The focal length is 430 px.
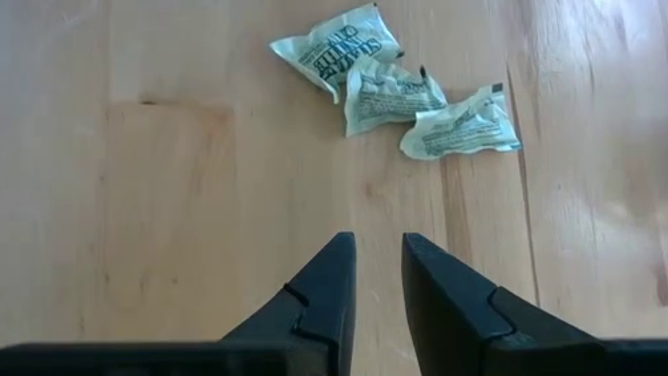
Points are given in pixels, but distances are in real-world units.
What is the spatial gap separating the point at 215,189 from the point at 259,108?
0.036 m

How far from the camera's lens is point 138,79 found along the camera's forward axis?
0.159m

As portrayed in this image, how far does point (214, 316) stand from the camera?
0.506 feet

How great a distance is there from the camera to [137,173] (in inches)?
6.08

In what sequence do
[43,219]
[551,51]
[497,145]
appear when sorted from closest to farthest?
[43,219], [497,145], [551,51]

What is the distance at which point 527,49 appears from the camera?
217mm

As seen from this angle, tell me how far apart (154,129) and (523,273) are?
167 mm

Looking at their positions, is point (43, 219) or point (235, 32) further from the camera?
point (235, 32)

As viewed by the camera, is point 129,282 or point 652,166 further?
point 652,166

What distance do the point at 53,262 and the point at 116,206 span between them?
2.5 centimetres

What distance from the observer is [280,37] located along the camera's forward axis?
178 millimetres

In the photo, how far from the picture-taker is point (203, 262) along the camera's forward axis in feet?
0.512

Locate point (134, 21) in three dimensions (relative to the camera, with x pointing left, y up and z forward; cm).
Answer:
(7.4, 6.2, 16.2)

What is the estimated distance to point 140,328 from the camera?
147 mm

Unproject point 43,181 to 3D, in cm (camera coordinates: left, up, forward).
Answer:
(9.6, 0.2, 14.5)

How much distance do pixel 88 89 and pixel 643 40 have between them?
0.940 feet

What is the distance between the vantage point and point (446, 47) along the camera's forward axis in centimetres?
20.2

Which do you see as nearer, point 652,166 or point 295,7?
point 295,7

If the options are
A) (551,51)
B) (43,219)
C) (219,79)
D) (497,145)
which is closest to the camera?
(43,219)

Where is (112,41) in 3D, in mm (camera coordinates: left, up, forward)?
(81, 53, 159)

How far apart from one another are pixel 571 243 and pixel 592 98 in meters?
0.080

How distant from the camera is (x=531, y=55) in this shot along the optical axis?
0.713ft

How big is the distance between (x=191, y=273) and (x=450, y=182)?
113mm
